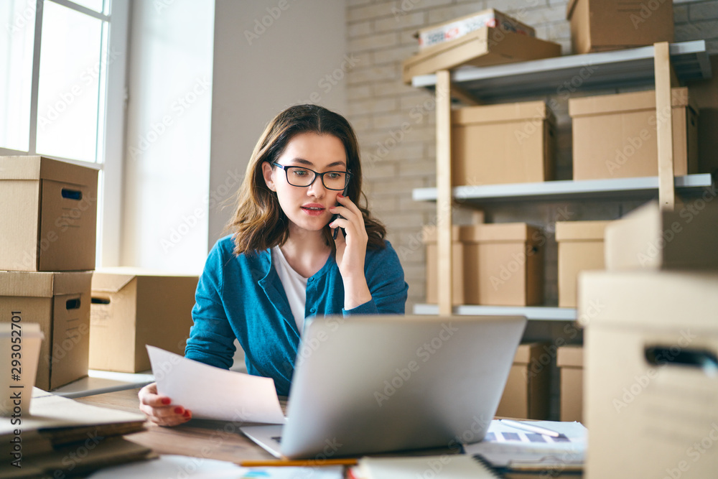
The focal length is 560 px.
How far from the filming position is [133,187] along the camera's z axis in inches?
88.2

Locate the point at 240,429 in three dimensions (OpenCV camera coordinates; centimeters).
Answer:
(-18, 29, 85)

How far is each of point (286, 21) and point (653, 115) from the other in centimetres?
155

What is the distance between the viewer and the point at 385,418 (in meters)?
0.71

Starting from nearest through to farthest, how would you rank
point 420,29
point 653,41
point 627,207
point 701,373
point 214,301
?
point 701,373 → point 214,301 → point 653,41 → point 627,207 → point 420,29

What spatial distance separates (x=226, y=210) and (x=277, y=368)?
97 centimetres

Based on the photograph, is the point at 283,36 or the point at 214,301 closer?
the point at 214,301

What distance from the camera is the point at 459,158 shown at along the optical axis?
7.18ft

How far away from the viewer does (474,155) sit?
2.16 meters

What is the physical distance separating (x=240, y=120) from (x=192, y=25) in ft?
1.30

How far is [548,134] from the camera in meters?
2.15

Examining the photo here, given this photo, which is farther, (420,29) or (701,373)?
(420,29)

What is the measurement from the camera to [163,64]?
7.22 ft

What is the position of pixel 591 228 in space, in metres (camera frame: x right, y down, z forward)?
(0.81, -0.04, 1.97)

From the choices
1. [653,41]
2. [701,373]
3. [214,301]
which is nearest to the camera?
[701,373]

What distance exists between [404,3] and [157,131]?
1.39 metres

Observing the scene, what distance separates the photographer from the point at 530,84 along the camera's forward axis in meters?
2.34

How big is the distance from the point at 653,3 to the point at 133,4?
1.93m

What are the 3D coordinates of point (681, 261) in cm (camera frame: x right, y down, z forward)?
(27, 2, 48)

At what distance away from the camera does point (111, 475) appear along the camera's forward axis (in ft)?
2.16

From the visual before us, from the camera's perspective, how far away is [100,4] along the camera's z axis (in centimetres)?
215

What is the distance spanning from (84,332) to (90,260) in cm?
21

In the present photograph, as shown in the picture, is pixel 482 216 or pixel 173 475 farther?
pixel 482 216
